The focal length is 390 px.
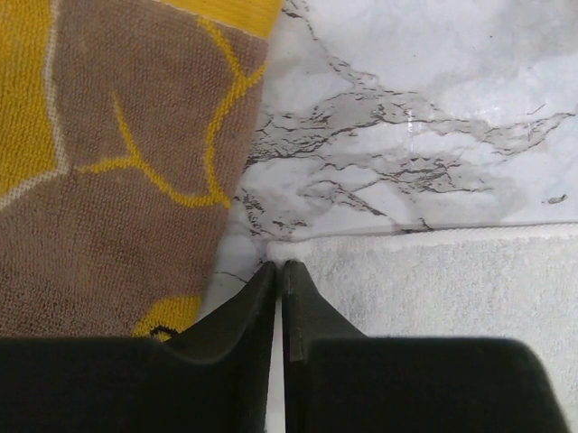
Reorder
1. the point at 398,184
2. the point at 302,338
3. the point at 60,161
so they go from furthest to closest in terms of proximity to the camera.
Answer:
1. the point at 398,184
2. the point at 60,161
3. the point at 302,338

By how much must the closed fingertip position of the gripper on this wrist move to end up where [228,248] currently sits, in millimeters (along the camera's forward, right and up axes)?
(0, -20, 8)

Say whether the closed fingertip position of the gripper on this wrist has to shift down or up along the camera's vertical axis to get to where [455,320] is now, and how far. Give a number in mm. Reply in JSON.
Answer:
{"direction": "down", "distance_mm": 24}

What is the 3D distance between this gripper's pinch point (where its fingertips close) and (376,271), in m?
0.038

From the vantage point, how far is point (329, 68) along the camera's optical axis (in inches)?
5.40

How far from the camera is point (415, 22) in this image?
0.136m

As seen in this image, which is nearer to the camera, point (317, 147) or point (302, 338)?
point (302, 338)

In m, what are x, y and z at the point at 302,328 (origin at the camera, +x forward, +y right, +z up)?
(0.083, 0.003, -0.024)

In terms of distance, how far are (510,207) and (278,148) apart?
3.76 inches

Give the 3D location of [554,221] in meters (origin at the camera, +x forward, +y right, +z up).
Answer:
(0.156, 0.109, -0.002)

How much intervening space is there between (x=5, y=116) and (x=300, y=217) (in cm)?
10.1

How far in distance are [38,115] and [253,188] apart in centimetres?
7.2

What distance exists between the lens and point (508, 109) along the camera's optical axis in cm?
14.5

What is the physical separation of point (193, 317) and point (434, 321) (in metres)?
0.099

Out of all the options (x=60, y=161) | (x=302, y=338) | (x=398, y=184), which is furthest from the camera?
(x=398, y=184)

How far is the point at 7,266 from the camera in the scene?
0.445 feet

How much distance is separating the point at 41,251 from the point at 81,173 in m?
0.031

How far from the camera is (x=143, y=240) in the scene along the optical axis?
0.137 metres

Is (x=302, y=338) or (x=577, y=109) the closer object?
(x=302, y=338)

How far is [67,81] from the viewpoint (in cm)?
12.3

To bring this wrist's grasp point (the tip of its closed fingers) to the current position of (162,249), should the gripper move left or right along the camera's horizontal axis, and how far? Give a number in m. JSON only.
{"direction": "left", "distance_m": 0.041}

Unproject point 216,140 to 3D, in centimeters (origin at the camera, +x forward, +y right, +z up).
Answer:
(12.6, -2.3, 2.4)

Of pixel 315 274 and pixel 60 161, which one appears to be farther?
pixel 315 274

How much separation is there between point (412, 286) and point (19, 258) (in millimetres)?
145

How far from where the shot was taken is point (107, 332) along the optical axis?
13.9 cm

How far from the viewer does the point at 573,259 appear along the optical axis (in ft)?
0.527

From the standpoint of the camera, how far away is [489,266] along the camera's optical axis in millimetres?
158
